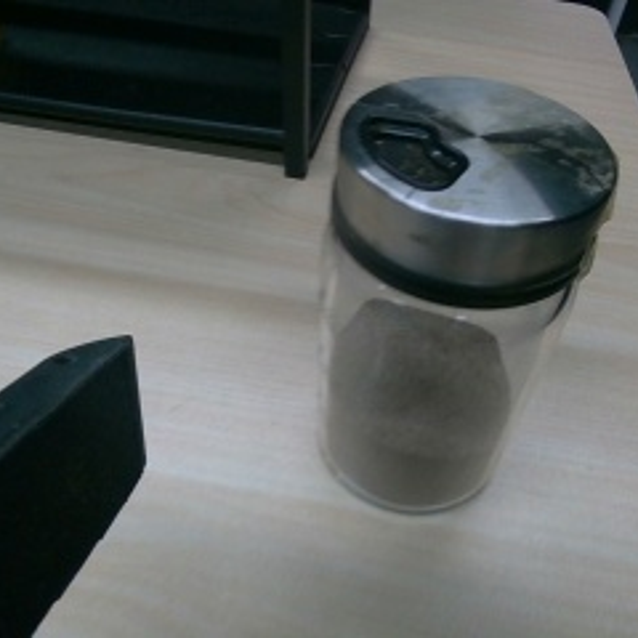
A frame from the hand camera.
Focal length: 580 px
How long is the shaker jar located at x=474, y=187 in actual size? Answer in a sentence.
I'd say 15.0 cm.
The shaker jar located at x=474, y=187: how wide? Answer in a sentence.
I'd say 7.0 cm.
